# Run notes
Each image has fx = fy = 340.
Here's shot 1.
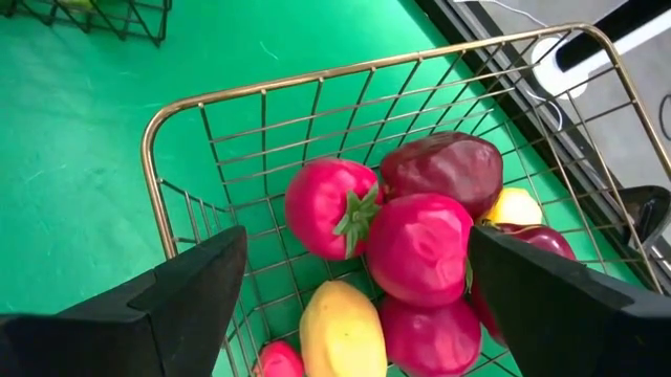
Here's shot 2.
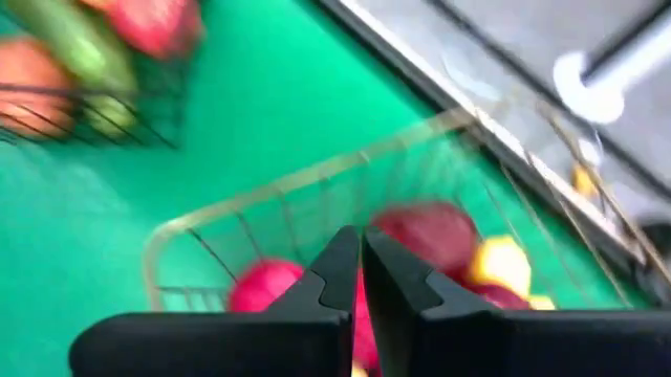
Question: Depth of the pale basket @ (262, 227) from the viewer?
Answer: 0.319 m.

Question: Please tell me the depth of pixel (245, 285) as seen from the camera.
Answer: 0.238 m.

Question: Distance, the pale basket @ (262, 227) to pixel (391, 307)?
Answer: 0.258 m.

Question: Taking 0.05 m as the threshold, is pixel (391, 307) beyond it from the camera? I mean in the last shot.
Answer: Yes.

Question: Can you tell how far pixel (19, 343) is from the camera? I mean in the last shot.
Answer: 0.268 m.

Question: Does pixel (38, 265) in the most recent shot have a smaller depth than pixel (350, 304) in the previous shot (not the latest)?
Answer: No.

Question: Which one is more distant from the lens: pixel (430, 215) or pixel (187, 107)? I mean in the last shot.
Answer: Pixel (187, 107).

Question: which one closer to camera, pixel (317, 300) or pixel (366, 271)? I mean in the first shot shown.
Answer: Pixel (317, 300).

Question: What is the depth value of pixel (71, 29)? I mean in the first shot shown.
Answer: 0.259 m.

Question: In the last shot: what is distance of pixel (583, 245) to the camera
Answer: 0.340 m.

